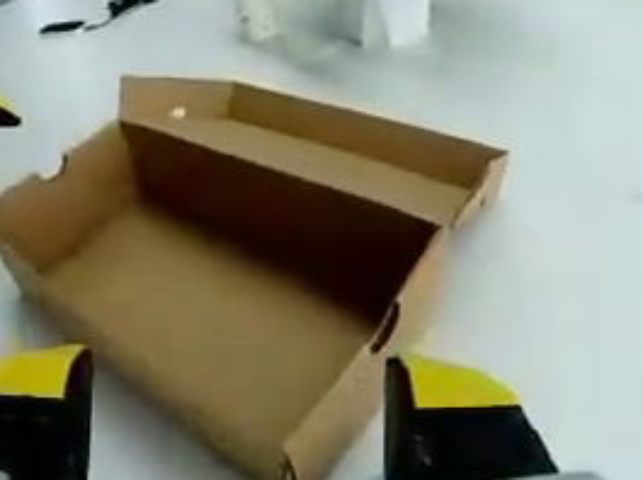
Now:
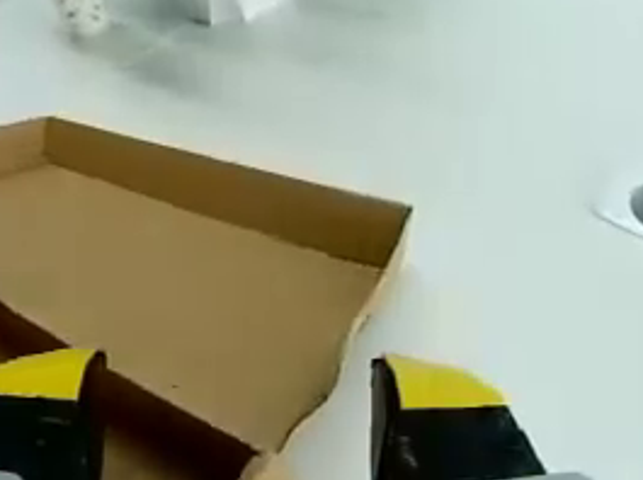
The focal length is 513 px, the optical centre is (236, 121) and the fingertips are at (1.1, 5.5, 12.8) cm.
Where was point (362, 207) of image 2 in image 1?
[467, 148]
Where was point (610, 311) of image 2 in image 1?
out of view
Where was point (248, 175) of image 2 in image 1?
[384, 124]
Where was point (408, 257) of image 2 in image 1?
[500, 192]
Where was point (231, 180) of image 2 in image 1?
[371, 127]
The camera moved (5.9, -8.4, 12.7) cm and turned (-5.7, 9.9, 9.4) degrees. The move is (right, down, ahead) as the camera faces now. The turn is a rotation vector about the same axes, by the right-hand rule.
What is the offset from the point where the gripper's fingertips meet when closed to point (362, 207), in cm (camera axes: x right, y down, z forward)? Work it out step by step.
In image 1: (467, 148)
Lens distortion: large, but it has little effect on this depth
Without the rotation = (467, 148) rotated by (5.7, -9.9, -9.4) degrees = (365, 68)
Shift in y = 68 − 207 = -139 px
Pixels from centre = 68 − 121 = -53 px
Depth = (focal length × move down − pixels from centre × move ahead) / shift = (513 × (-8.4) − (-53) × 12.7) / (-139) = (-4309.2 − (-673.1)) / (-139) = -3636.1 / (-139) = 26.2 cm
Right of the camera ≈ 6.7 cm
Down from the camera ≈ 4.5 cm
Offset = (right, down, depth) − fingertips = (6.7, 4.5, 26.2) − (1.1, 5.5, 12.8) = (5.6, -1.0, 13.4) cm
If I closed now, would that point be between the fingertips? no
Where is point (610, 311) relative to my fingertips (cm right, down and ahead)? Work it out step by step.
In image 1: out of view, so can't triangulate
Depth ≈ 21.8 cm
Right of the camera ≈ 21.1 cm
Down from the camera ≈ 10.8 cm
Offset = (right, down, depth) − fingertips = (21.1, 10.8, 21.8) − (1.1, 5.5, 12.8) = (20.0, 5.3, 9.0) cm
If I closed now, would that point be between the fingertips? no
